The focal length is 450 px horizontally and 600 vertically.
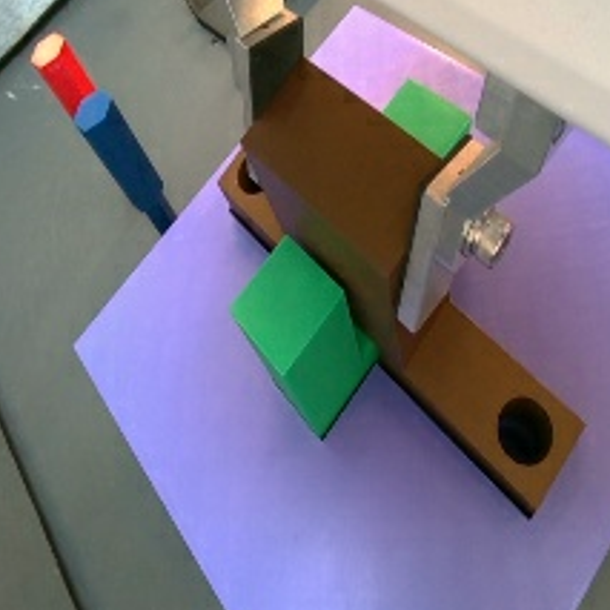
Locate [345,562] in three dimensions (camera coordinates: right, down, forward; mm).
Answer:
(16, 75, 172)

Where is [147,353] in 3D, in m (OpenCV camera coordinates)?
(-0.080, 0.019, 0.230)

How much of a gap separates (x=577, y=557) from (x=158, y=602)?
20.0 centimetres

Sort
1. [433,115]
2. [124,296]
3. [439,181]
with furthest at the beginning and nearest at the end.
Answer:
[124,296] → [433,115] → [439,181]

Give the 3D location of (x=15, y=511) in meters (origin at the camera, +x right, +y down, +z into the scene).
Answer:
(-0.169, 0.091, 0.261)

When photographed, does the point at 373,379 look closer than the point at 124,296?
Yes

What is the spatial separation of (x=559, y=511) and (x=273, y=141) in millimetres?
142

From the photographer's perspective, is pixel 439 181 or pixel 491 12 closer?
pixel 491 12

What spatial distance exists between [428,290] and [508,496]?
7.8cm

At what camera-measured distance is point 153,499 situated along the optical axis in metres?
0.260

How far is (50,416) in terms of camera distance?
0.299 metres

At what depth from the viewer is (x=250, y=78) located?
5.76 inches

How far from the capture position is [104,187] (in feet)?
1.202

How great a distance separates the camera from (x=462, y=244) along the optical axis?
4.67 inches

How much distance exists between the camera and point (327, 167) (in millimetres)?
139

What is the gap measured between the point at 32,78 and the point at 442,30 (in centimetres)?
50.3

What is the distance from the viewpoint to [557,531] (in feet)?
0.518

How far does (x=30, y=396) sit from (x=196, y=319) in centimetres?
16.2

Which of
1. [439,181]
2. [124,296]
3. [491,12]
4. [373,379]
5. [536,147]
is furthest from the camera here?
[124,296]

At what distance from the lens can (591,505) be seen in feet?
0.519

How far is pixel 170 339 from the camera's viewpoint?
22.9 centimetres

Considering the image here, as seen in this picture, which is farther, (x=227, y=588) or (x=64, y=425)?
(x=64, y=425)

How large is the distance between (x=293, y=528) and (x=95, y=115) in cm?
18.4
